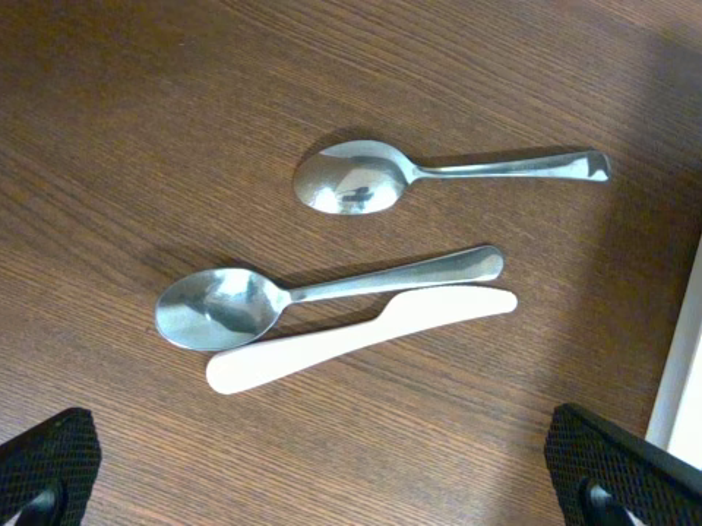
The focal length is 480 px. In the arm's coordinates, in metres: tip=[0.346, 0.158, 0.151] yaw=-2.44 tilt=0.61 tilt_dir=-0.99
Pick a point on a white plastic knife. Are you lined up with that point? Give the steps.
White plastic knife: at (354, 336)
Spot straight below the gripper: (300, 372)
Offset right in the image ≈ 0.029 m
Offset up in the image ≈ 0.019 m
Image right, in the arm's axes = (cos(yaw), sin(yaw)) = (cos(-2.44), sin(-2.44)) = (-0.764, -0.645)
Image up, in the arm's axes = (-sin(yaw), cos(yaw)) = (0.645, -0.764)
Move = offset right × image right + offset up × image up = 0.029 × (-0.764, -0.645) + 0.019 × (0.645, -0.764) = (-0.010, -0.033) m
New position = tip + move = (0.346, 0.158) + (-0.010, -0.033) = (0.336, 0.125) m
Length of the move = √((-0.010)² + (-0.033)²) = 0.034 m
Lined up (within 0.02 m)? 0.034 ≥ 0.02, so no
